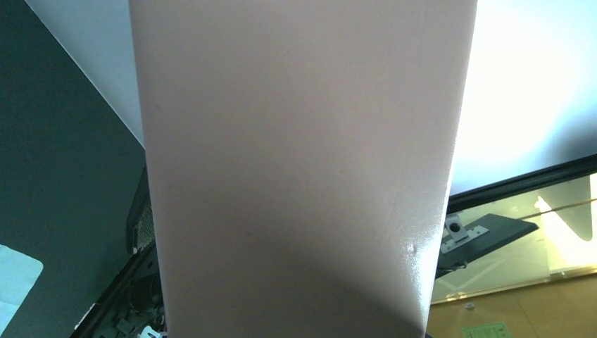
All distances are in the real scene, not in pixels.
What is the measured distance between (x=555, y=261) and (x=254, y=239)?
11.480ft

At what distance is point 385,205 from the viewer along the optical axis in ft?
0.249

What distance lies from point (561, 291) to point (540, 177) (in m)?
3.241

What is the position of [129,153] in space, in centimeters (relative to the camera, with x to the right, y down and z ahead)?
(-36.6, -3.7, 64.9)

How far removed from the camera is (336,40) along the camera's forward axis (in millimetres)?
66

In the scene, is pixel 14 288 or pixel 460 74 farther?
pixel 14 288

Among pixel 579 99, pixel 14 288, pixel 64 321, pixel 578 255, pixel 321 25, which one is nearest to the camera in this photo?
pixel 321 25

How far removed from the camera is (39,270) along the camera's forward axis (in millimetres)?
434

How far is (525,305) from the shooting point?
299.8 cm

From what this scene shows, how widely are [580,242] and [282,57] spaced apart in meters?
3.408

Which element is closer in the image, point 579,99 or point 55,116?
point 55,116

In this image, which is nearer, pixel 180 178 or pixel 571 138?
pixel 180 178

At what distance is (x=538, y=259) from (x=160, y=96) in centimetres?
380.0

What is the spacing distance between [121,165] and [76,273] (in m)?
0.227

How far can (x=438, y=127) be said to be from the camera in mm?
70

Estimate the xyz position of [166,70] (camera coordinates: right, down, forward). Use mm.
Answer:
(-31, -23, 70)

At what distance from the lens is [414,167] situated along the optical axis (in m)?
0.073

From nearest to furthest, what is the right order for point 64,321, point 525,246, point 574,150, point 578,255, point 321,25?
point 321,25
point 64,321
point 574,150
point 578,255
point 525,246

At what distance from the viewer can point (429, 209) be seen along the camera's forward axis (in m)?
0.076

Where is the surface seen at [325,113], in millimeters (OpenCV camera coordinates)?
(6, -13, 70)

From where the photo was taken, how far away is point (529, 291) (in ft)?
10.127

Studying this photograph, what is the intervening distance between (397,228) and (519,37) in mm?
651

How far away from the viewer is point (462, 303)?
3.277 metres
